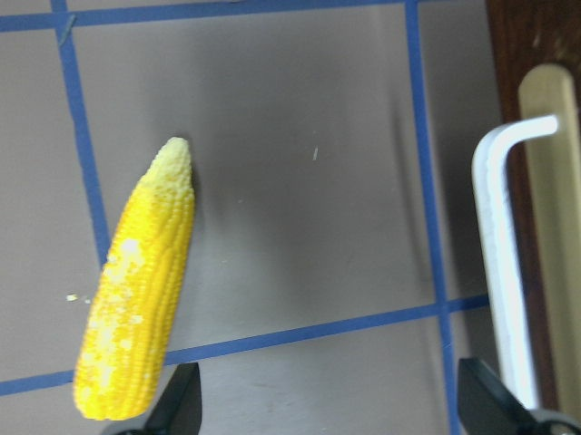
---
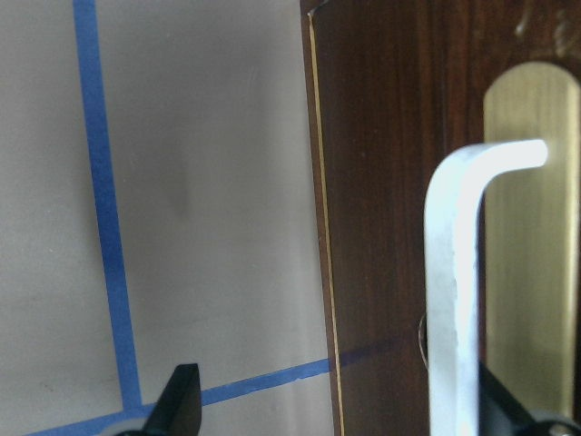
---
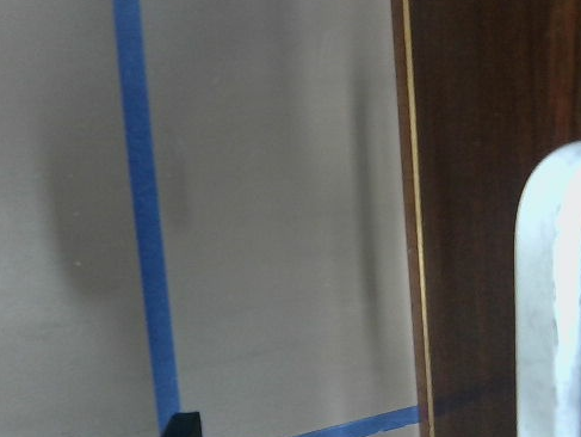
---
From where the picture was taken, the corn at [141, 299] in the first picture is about 26 centimeters away.
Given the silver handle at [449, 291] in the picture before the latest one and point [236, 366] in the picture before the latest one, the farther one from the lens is point [236, 366] in the picture before the latest one.
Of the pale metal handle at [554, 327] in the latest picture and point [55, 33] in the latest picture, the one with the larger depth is point [55, 33] in the latest picture.
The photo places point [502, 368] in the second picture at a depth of 14 centimeters.
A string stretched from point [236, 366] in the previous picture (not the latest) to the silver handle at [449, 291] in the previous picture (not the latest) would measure 18 centimeters.
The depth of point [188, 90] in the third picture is 23 centimeters.
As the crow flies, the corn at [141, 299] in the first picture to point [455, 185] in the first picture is 24 centimeters.
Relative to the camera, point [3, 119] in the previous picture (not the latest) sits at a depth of 20 centimeters.
